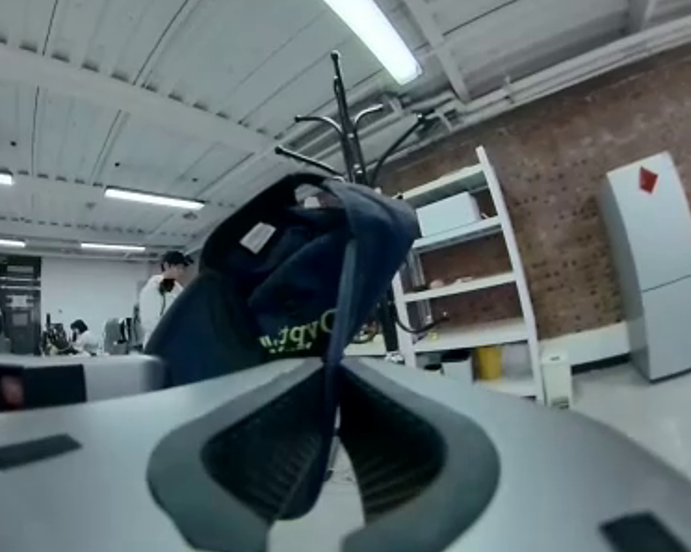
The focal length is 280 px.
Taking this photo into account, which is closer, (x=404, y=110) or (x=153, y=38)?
(x=153, y=38)

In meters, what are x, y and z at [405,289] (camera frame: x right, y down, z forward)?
(0.598, 0.137, 2.802)

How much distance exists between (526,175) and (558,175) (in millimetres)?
290

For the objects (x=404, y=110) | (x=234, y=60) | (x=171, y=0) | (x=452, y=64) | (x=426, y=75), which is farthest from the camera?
(x=404, y=110)

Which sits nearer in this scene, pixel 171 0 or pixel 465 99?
pixel 171 0

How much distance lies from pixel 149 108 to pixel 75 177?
192.7 centimetres

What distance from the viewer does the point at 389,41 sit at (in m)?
1.286

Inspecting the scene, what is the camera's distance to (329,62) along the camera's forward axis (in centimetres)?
179.6

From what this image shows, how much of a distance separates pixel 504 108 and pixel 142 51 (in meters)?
3.062

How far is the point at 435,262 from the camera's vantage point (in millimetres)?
2803

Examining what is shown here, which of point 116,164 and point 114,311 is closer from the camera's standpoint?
point 116,164

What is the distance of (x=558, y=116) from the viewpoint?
2012 mm

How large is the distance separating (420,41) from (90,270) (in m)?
6.152

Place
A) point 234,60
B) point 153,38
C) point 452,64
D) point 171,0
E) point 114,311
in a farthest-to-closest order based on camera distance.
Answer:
1. point 114,311
2. point 452,64
3. point 234,60
4. point 153,38
5. point 171,0

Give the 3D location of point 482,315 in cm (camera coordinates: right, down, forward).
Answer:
(129.3, 39.9, 258.9)

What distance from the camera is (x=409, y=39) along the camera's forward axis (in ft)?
5.436

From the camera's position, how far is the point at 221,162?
3038 millimetres

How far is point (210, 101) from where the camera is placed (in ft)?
6.395

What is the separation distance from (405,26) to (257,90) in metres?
1.306

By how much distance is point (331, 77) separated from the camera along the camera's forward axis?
6.470 feet

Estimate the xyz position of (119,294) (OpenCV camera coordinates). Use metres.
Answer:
(-4.278, 0.522, 4.548)

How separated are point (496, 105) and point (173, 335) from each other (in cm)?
294.0

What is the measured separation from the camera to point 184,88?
1707 mm
